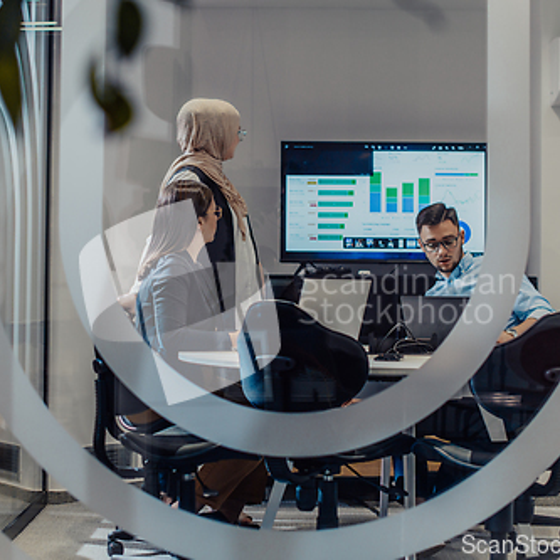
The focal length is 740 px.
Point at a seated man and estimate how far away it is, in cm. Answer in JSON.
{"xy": [463, 285], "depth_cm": 287.8}
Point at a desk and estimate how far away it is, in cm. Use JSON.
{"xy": [374, 364], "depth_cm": 295.8}
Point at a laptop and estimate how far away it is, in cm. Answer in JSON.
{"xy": [431, 316], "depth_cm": 341.1}
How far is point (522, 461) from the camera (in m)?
2.201
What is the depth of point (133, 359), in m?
2.773
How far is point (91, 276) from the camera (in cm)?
270.5
